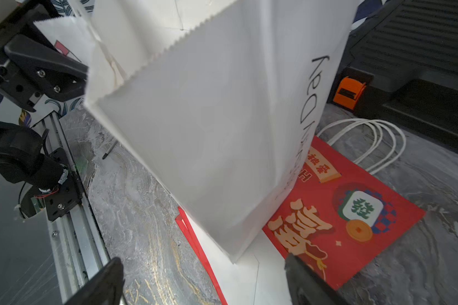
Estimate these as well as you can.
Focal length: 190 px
> which way to nudge the arm for the bag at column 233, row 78, left or right
right
> find the forward offset of the bag from the fingertips along the gripper's axis
Measure in centimeters.
2.1 cm
> wrist camera vertical offset from the tool axis to the bag
Measure in centimeters.
up: 8.2 cm
